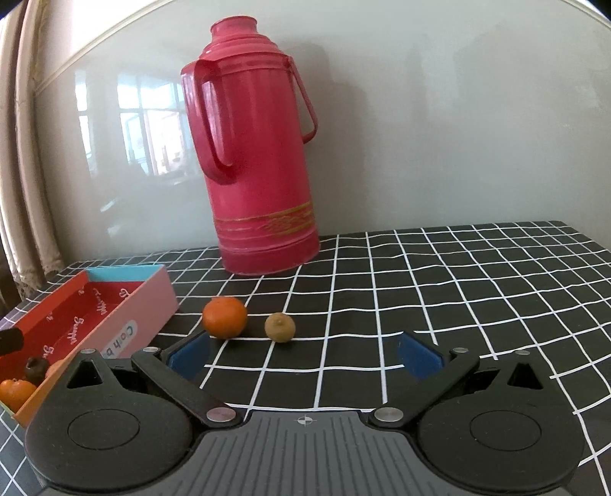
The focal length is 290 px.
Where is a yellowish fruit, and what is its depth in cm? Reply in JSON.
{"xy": [278, 324], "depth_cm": 23.9}
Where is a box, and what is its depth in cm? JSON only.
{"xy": [109, 321], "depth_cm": 20.7}
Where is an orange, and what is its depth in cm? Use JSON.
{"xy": [223, 316], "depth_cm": 24.6}
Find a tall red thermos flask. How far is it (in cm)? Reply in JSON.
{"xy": [240, 102], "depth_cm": 29.0}
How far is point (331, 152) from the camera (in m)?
0.443
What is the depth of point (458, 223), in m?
0.453
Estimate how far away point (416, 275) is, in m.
0.316
